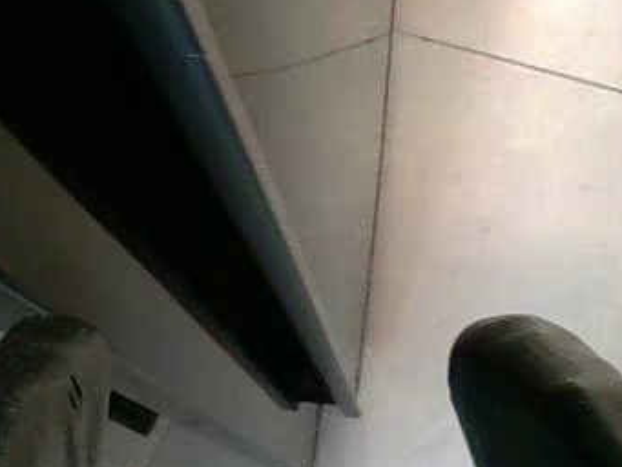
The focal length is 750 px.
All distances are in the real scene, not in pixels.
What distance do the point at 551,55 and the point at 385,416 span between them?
446mm

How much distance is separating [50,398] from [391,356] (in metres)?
0.69

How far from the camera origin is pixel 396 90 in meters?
0.88

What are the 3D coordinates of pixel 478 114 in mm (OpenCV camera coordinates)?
(182, -129, 855)

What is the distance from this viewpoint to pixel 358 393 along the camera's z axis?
2.404ft

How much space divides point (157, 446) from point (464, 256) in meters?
0.37

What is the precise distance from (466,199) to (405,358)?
0.19 m

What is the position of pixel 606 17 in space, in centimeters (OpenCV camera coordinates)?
(32.4, -23.7, 88.7)

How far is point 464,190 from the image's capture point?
2.683ft

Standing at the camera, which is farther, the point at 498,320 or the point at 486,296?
the point at 486,296

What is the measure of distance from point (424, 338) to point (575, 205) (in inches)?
8.25

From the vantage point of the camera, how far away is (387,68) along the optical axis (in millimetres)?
879

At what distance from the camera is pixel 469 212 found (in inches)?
31.75

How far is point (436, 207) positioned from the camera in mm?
814

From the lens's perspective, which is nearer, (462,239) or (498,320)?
(498,320)

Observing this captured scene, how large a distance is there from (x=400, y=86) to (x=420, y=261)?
0.22m

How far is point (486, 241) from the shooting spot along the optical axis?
2.592ft

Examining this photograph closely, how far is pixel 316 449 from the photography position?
711 millimetres

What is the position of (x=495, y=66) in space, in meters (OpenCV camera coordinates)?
(0.203, -0.184, 0.877)

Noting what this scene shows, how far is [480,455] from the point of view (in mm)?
97
